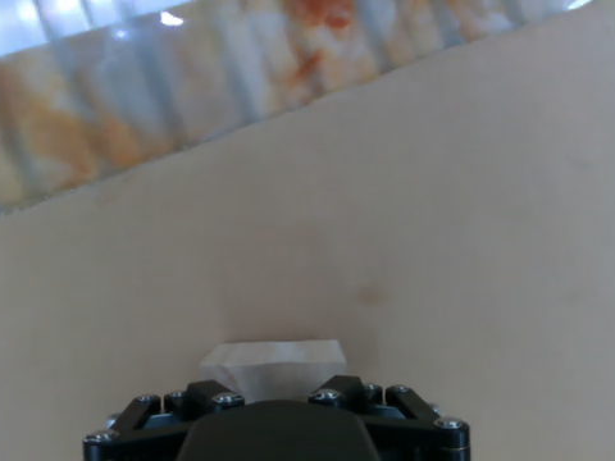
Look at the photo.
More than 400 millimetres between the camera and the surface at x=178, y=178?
No
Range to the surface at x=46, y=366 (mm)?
Roughly 278 millimetres from the viewpoint.
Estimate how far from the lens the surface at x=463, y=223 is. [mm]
It's about 310 millimetres away.
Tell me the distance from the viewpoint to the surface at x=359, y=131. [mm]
The depth is 309 millimetres.
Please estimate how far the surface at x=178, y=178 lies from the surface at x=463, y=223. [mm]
Somewhere around 151 millimetres.
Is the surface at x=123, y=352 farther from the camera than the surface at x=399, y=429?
Yes
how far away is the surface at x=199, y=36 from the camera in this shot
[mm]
About 308 millimetres from the camera.
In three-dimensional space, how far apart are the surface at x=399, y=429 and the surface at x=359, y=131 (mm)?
My estimate is 200 millimetres.
